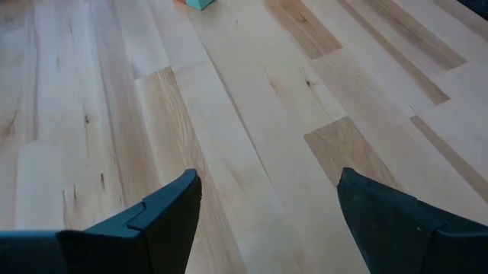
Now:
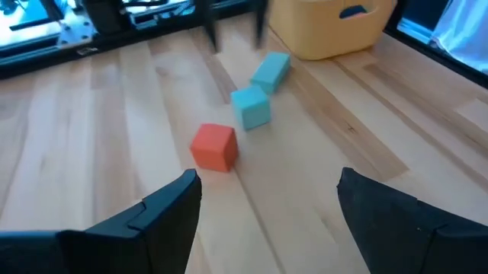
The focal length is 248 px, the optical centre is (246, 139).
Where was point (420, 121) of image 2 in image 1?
[363, 11]
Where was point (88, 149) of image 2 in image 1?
[92, 48]
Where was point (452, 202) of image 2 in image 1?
[368, 67]
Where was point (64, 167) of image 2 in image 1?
[76, 62]
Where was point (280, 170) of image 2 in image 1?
[244, 53]
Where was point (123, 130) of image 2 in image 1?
[119, 33]
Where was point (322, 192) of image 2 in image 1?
[273, 66]
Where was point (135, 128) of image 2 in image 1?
[128, 30]
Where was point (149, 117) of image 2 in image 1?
[138, 21]
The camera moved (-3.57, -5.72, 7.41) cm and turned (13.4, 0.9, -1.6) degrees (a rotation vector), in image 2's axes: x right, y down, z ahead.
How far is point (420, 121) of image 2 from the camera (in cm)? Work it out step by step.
Match in image 1: (363, 11)
Lens distortion: small
Corrected for the turn = (363, 11) rotated by (-13.4, -0.9, 1.6) degrees = (351, 81)
Parallax in x = 351 − 420 = -69 px
Pixels from centre = 351 − 246 = 105 px
Depth = (focal length × move right − pixels from centre × move ahead) ÷ parallax = (248 × (-3.57) − 105 × 7.41) ÷ (-69) = (-885.36 − 778.05) ÷ (-69) = -1663.41 ÷ (-69) = 24.1 cm
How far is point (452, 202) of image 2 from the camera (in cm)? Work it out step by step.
Match in image 1: (368, 67)
Lens distortion: small
Corrected for the turn = (368, 67) rotated by (-13.4, -0.9, 1.6) degrees = (360, 130)
Parallax in x = 360 − 452 = -92 px
Pixels from centre = 360 − 246 = 114 px
Depth = (focal length × move right − pixels from centre × move ahead) ÷ parallax = (248 × (-3.57) − 114 × 7.41) ÷ (-92) = (-885.36 − 844.74) ÷ (-92) = -1730.1 ÷ (-92) = 18.8 cm
